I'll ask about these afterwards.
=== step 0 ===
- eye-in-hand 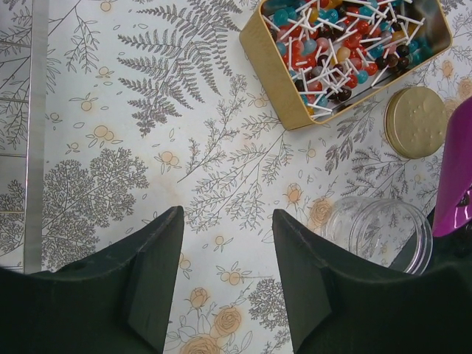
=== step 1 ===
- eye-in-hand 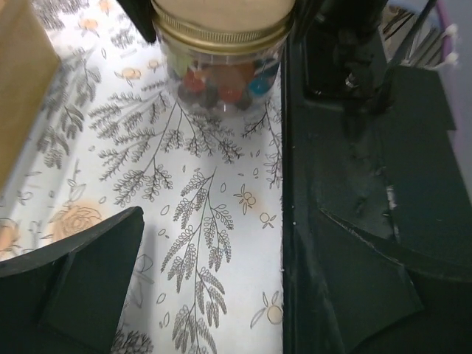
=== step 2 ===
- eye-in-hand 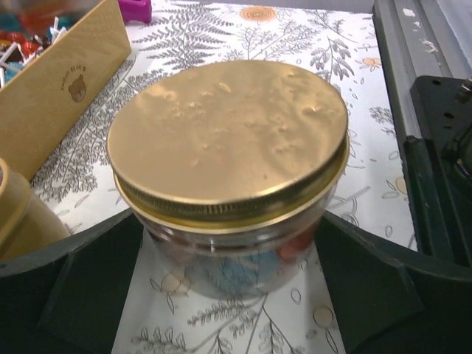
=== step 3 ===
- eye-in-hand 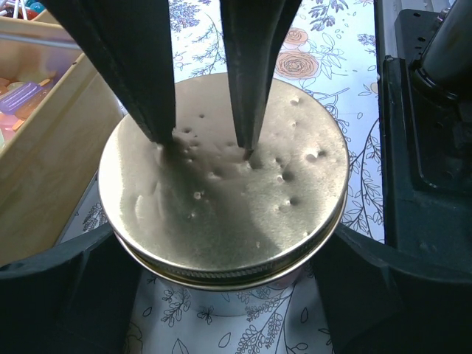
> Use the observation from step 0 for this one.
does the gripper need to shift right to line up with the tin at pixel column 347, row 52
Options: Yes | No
Yes
